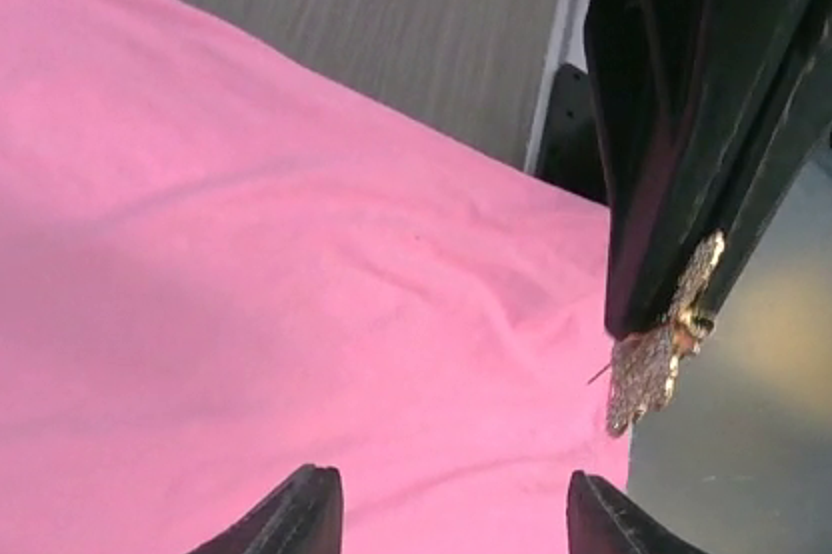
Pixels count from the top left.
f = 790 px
compared to the cloth at pixel (151, 271), the gold brooch at pixel (649, 359) is more to the right in this shot.
the depth move for the gold brooch at pixel (649, 359) to reach the cloth at pixel (151, 271), relative to the camera, is farther
Sliding the cloth at pixel (151, 271) over to the gold brooch at pixel (649, 359) would move it in the image in this vertical direction: down.
